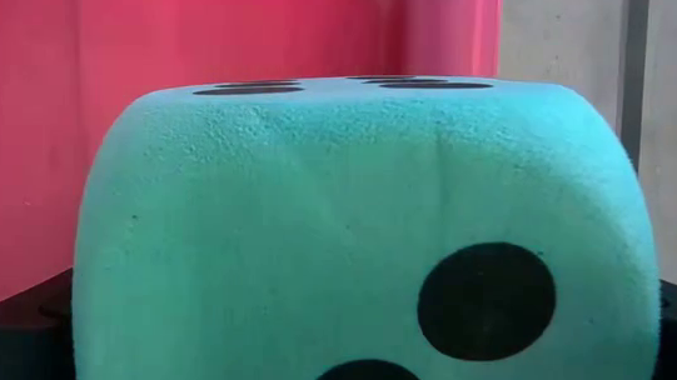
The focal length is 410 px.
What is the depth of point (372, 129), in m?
0.05
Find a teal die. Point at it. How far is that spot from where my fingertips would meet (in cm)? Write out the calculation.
Where the fingertips would meet: at (339, 239), depth ≈ 10.9 cm
Teal die: at (362, 234), depth ≈ 5.2 cm
Forward = object depth - fingertip depth = 5.2 - 10.9 = -5.7 cm
Right of the fingertips ≈ -0.3 cm
Down from the fingertips ≈ -1.0 cm
Distance = sqrt(forward^2 + right^2 + down^2) = sqrt((-5.7)^2 + (-0.3)^2 + (-1.0)^2) = 5.8 cm
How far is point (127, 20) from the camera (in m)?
0.16
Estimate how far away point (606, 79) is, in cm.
119.2
